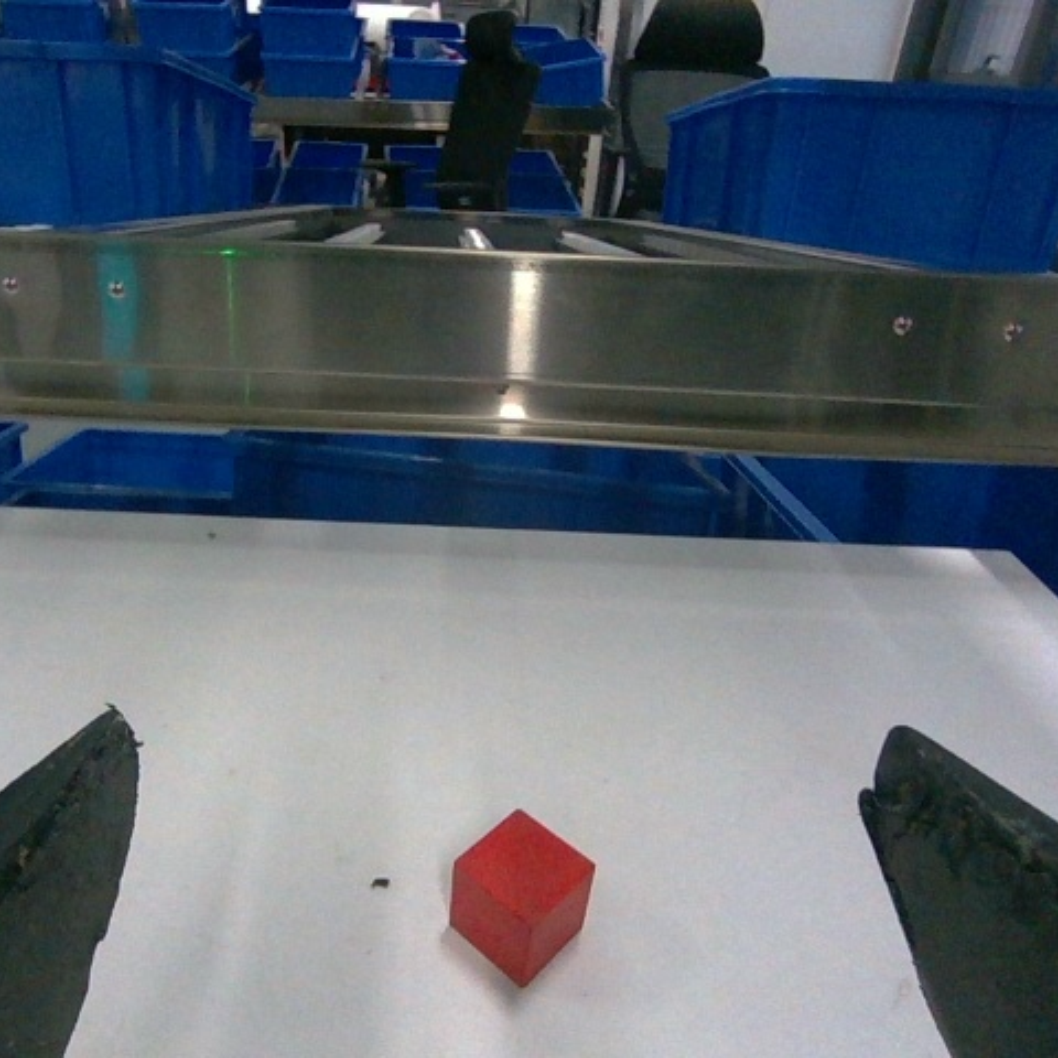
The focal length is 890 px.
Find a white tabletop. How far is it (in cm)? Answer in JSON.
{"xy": [364, 640], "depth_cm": 46.5}
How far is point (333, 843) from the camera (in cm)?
34.9
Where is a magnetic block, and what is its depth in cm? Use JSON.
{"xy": [521, 895], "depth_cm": 29.4}
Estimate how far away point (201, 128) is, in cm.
102.9
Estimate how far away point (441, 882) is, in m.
0.334
